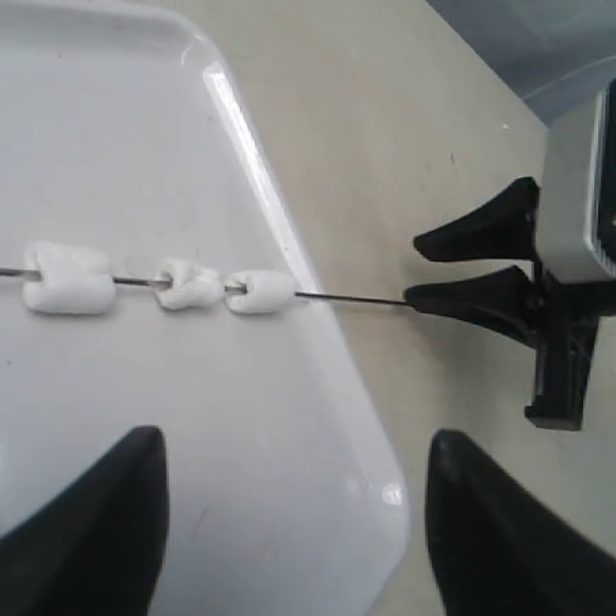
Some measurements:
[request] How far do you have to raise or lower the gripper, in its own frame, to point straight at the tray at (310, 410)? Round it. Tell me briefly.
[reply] Go 8cm down.
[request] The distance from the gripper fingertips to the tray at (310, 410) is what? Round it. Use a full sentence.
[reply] Right now, the tray at (310, 410) is 17cm from the gripper tips.
